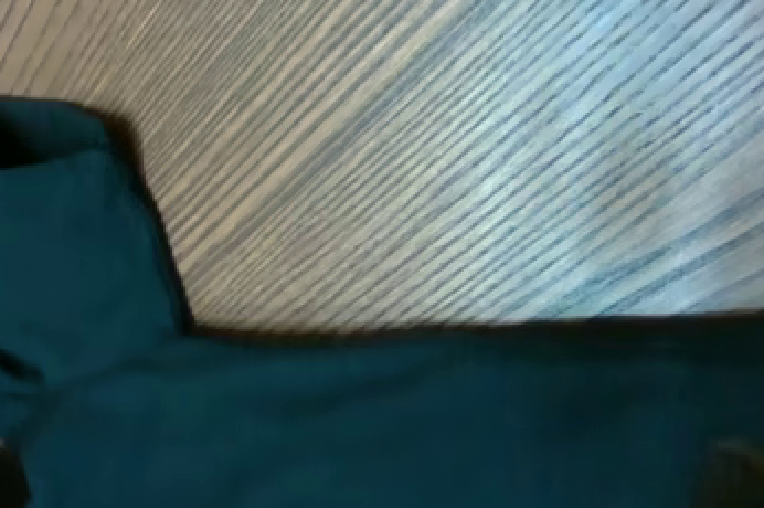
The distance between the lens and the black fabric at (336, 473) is 0.26 m.
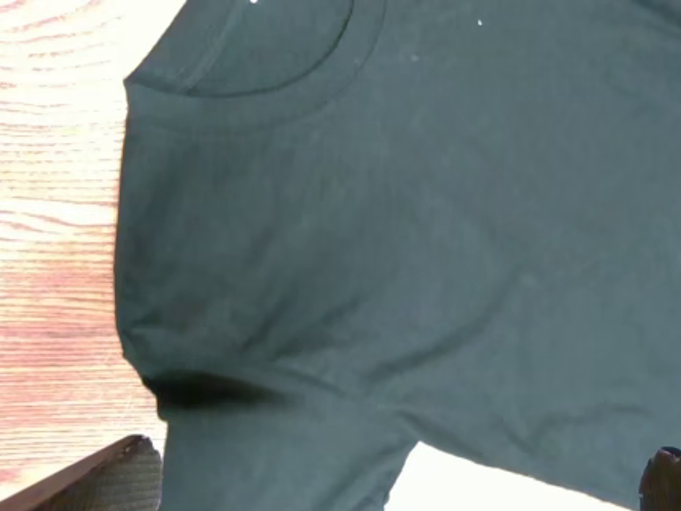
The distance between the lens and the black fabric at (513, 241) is 0.36 m.
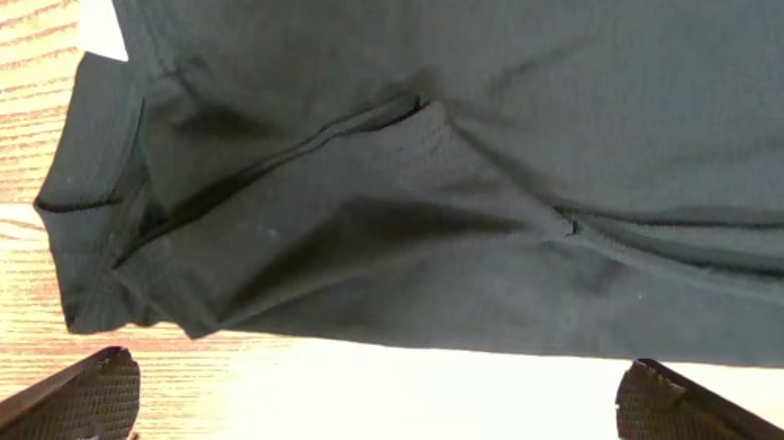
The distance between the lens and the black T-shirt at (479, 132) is 0.23 m.
